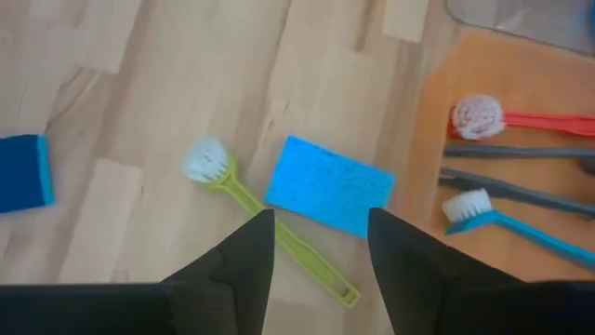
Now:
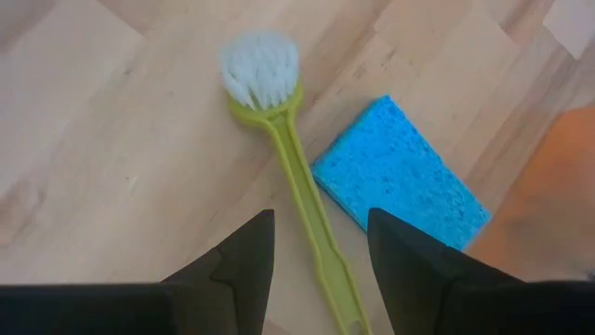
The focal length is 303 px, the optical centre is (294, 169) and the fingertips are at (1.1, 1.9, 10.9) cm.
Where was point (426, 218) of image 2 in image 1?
[348, 195]
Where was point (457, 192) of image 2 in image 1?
[366, 171]
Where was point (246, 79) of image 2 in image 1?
[198, 170]
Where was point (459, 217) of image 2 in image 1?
[373, 186]
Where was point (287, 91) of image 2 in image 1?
[224, 165]
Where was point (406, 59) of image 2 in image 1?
[298, 102]
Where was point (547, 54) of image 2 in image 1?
[394, 51]
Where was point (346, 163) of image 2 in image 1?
[281, 186]
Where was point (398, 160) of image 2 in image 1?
[314, 170]
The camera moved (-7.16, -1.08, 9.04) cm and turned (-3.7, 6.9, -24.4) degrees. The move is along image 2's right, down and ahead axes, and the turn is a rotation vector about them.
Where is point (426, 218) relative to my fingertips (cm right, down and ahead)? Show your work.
Same point in image 1: (348, 195)
Lens distortion: small
With the camera's turn undone = (348, 195) rotated by (3.7, -6.9, 24.4) degrees = (301, 188)
Parallax in x = 301 − 426 = -125 px
Pixels from centre = 301 − 294 = 7 px
Depth = (focal length × move right − pixels from centre × move ahead) ÷ parallax = (303 × (-7.16) − 7 × 9.04) ÷ (-125) = (-2169.48 − 63.28) ÷ (-125) = -2232.76 ÷ (-125) = 17.9 cm
Right of the camera = (x − centre x) × depth ÷ focal length = (426 − 294) × 17.9 ÷ 303 = 7.8 cm
Down from the camera = (y − centre y) × depth ÷ focal length = (218 − 169) × 17.9 ÷ 303 = 2.9 cm
Offset = (right, down, depth) − fingertips = (7.8, 2.9, 17.9) − (1.1, 1.9, 10.9) = (6.7, 1.0, 7.0) cm
Between the fingers? no
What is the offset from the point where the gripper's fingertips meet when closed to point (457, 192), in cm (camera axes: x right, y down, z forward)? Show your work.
Same point in image 1: (366, 171)
Lens distortion: small
With the camera's turn undone = (366, 171) rotated by (3.7, -6.9, 24.4) degrees = (326, 174)
Parallax in x = 326 − 457 = -131 px
Pixels from centre = 326 − 294 = 32 px
Depth = (focal length × move right − pixels from centre × move ahead) ÷ parallax = (303 × (-7.16) − 32 × 9.04) ÷ (-131) = (-2169.48 − 289.28) ÷ (-131) = -2458.76 ÷ (-131) = 18.8 cm
Right of the camera = (x − centre x) × depth ÷ focal length = (457 − 294) × 18.8 ÷ 303 = 10.1 cm
Down from the camera = (y − centre y) × depth ÷ focal length = (192 − 169) × 18.8 ÷ 303 = 1.4 cm
Offset = (right, down, depth) − fingertips = (10.1, 1.4, 18.8) − (1.1, 1.9, 10.9) = (9.0, -0.5, 7.9) cm
Between the fingers? no
